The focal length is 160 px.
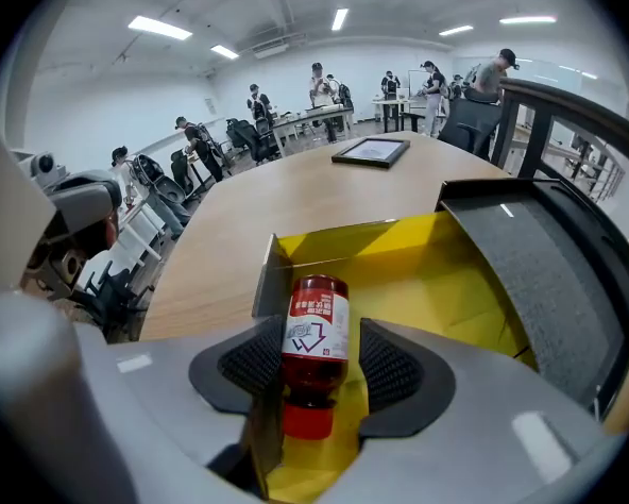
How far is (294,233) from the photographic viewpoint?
0.231m

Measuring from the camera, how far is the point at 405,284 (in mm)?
141

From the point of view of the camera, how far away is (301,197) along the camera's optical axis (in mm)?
299

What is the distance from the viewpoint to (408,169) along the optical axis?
0.287 metres

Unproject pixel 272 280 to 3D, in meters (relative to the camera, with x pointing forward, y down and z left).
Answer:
(0.135, 0.024, 0.036)

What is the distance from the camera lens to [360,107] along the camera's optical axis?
13.073ft

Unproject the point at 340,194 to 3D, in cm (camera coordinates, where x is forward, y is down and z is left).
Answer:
(27.5, -10.4, -4.7)

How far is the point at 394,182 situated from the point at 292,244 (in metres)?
0.235

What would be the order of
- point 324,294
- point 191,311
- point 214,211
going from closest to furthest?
point 324,294 → point 191,311 → point 214,211

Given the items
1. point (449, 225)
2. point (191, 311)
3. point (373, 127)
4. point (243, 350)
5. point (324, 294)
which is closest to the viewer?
point (243, 350)

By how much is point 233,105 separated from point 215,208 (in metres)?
6.511

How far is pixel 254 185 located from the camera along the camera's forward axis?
0.407m

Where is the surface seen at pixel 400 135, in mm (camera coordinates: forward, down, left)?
(468, -432, -319)

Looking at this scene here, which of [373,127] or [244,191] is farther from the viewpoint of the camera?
[373,127]

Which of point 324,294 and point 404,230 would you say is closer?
point 324,294

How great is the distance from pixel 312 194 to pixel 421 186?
0.202 metres

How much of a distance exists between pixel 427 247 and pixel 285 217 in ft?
0.705

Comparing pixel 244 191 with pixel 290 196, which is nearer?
pixel 290 196

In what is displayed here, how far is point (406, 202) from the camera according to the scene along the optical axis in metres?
0.221

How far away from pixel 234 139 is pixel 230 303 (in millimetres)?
6323

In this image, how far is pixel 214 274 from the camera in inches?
8.48

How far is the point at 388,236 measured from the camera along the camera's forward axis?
149mm

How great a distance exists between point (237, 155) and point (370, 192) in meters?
6.359
